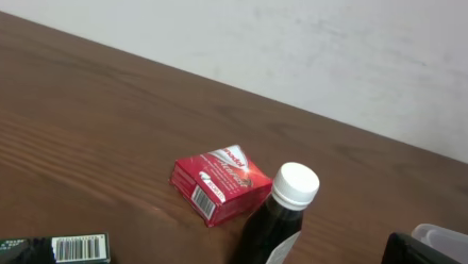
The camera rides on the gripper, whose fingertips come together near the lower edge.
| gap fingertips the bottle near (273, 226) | 0.17 meters. |
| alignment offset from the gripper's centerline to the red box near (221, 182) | Right by 0.01 meters / down by 0.12 meters. |
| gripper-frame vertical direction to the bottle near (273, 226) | Down. |
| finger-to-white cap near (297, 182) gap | 0.16 meters. |
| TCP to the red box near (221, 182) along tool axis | 0.21 meters. |
